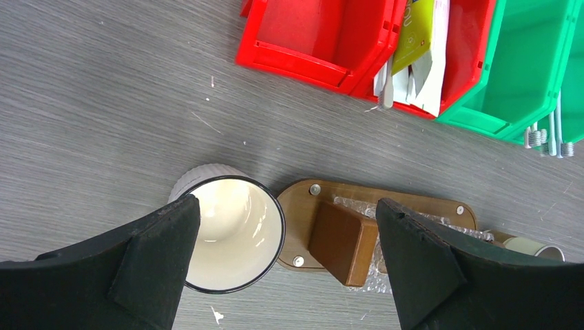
**how far away is the point at (x=231, y=93) from the point at (x=500, y=56)
Report lengths in metres. Digits only.**
0.371

**What's the distance from my viewpoint to the point at (x=193, y=221) (metres)? Digits only.**
0.139

**how far is the point at (x=251, y=287) from the point at (x=410, y=235) in real life
Report lengths in metres. Digits only.**
0.265

**Which one is farther, camera-wise: the point at (x=500, y=56) or the point at (x=211, y=161)?**
point at (x=500, y=56)

**checking depth order, the point at (x=438, y=187) or the point at (x=231, y=93) nearer the camera?**
point at (x=231, y=93)

**depth of the point at (x=251, y=287)
Report lengths in metres. Digits only.**
0.331

